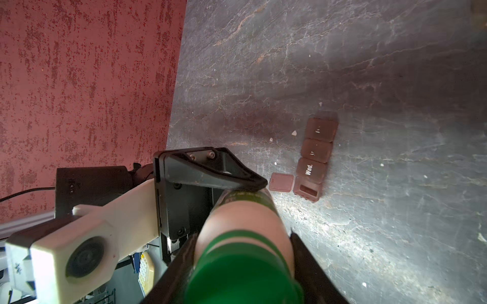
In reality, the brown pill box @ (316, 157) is 1 inch wide.
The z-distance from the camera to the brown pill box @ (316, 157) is 10 inches.
